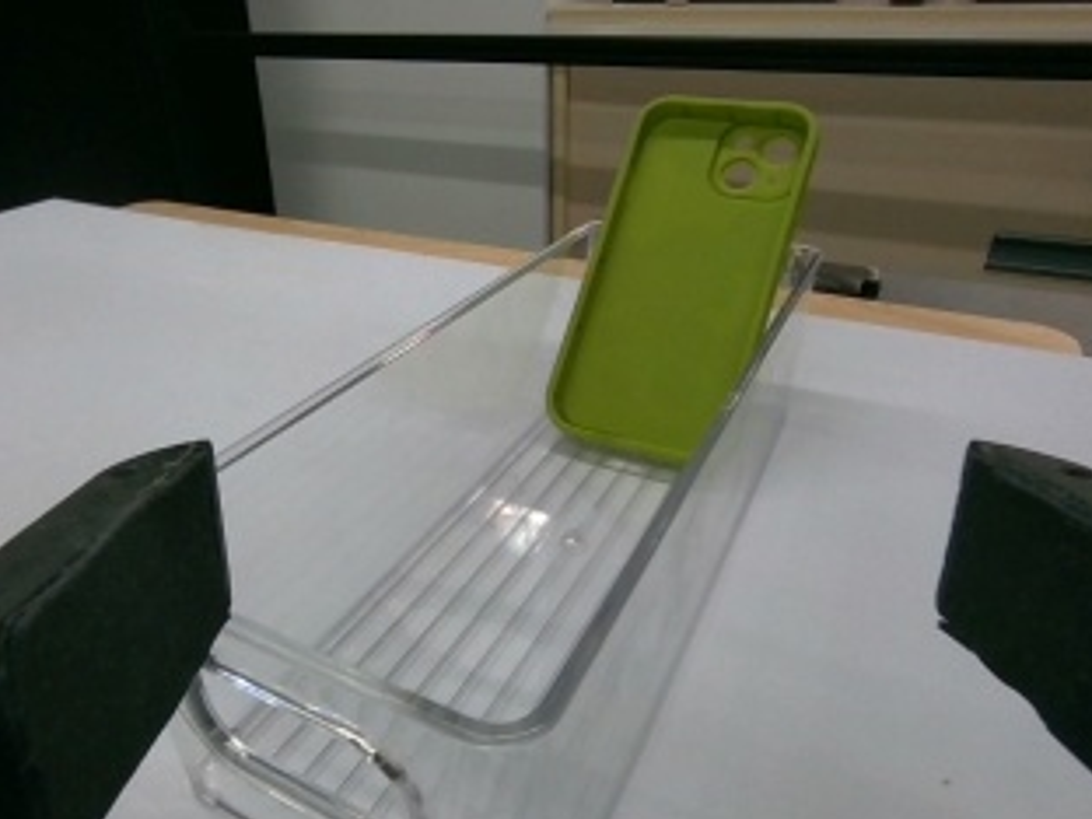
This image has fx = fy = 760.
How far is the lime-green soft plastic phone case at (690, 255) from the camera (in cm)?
31.6
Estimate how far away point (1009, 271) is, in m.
1.27
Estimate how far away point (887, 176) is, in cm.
129.0
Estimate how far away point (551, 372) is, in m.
0.33
